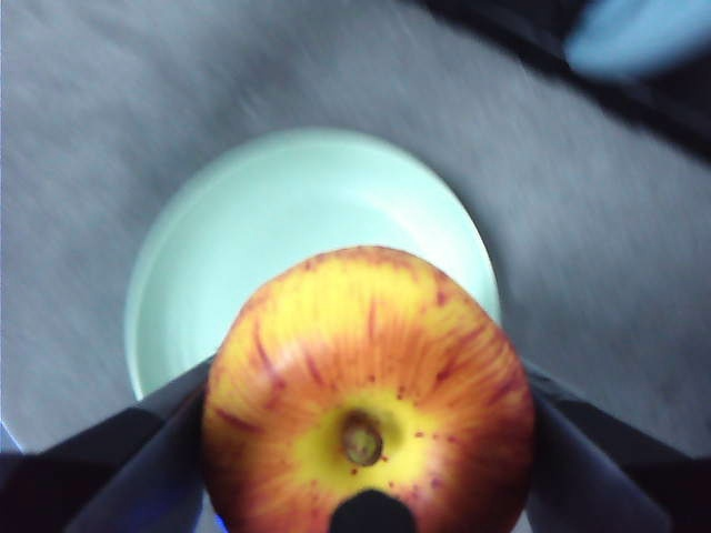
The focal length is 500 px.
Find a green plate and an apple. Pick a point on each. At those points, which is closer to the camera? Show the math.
Green plate: pixel (290, 197), depth ≈ 30.2 cm
Apple: pixel (361, 374), depth ≈ 8.5 cm
Depths: 8.5 < 30.2
Closer to the camera: apple
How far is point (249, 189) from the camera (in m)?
0.30
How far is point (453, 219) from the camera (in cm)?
27.2
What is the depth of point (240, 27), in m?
0.36
